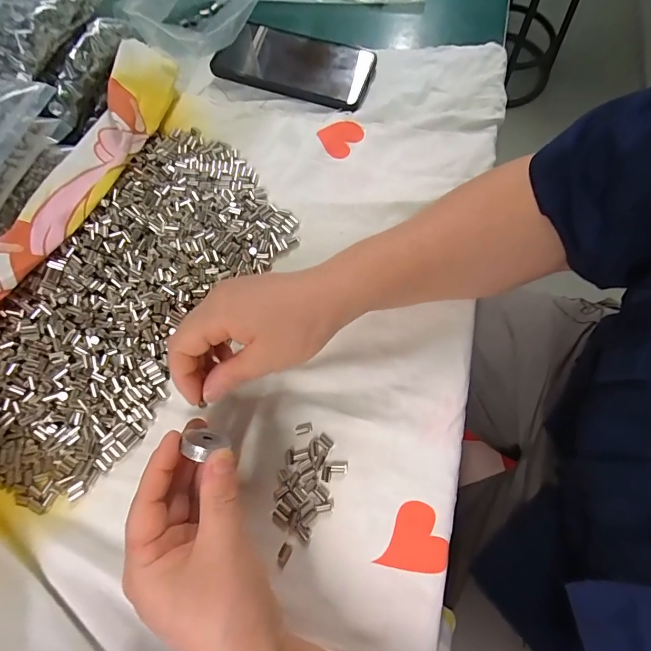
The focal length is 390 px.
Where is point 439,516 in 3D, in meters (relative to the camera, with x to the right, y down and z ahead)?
(0.076, 0.128, 0.264)

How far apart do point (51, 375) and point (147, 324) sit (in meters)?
0.079

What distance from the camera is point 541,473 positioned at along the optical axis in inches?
15.30

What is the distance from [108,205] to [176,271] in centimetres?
9.1

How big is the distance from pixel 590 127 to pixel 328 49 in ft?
0.940

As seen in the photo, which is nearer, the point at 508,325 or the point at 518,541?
the point at 518,541

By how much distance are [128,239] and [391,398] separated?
0.837ft

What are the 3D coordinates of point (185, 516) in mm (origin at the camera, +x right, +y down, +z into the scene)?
(-82, 112, 231)

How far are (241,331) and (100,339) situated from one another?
0.149 meters

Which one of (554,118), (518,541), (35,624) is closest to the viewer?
(35,624)

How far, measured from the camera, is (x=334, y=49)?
1.364 feet

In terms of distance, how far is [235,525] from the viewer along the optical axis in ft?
0.689

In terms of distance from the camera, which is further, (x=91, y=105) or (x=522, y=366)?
(x=522, y=366)

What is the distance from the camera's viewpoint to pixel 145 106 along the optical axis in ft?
1.248

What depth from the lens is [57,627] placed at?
23.5 centimetres

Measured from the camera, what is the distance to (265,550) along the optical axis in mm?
260

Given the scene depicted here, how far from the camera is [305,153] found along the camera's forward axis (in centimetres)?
38.6

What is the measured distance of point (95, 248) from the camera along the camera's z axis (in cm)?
32.9

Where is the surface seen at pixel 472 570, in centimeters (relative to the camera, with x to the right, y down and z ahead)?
(14.2, 23.7, 38.0)

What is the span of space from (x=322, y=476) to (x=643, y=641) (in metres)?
0.182

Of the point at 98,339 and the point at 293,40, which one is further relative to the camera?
the point at 293,40

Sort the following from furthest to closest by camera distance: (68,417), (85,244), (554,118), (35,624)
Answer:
(554,118) → (85,244) → (68,417) → (35,624)

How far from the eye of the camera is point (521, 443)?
1.485 ft
